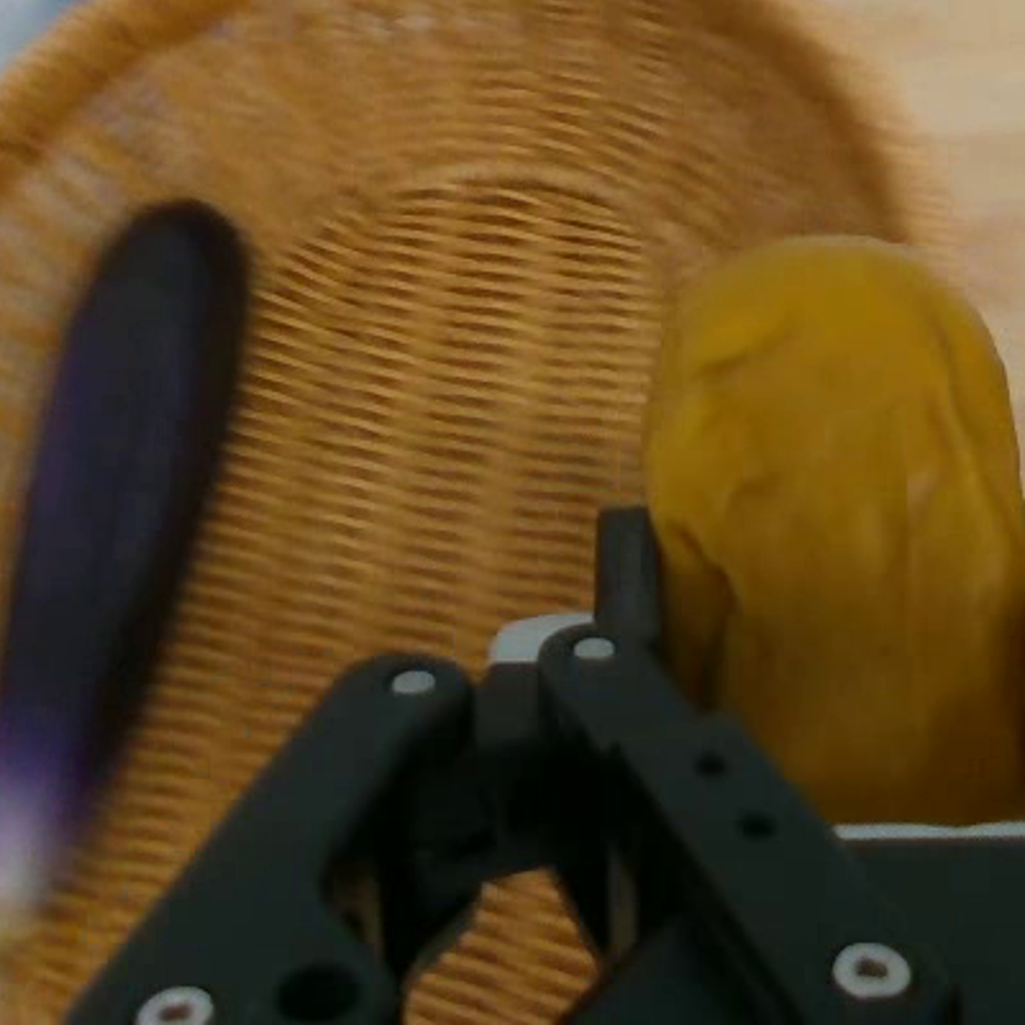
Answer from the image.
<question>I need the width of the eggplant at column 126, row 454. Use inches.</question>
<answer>1.5 in</answer>
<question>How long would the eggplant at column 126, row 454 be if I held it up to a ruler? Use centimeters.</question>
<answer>18.2 cm</answer>
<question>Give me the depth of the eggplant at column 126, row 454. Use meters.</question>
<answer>0.371 m</answer>
